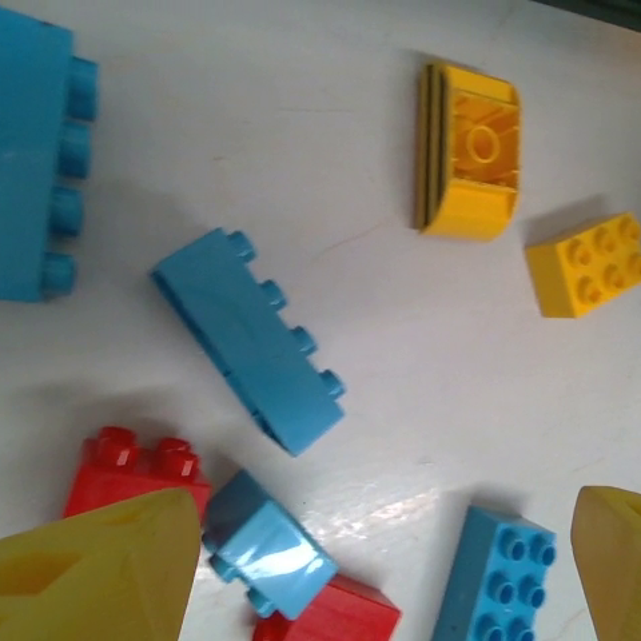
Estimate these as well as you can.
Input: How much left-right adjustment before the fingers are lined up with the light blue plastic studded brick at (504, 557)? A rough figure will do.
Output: 2 inches right.
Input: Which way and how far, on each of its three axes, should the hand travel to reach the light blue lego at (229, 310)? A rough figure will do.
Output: 2 inches left / 1 inch up / 2 inches forward.
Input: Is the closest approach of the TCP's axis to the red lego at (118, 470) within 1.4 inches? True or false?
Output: False.
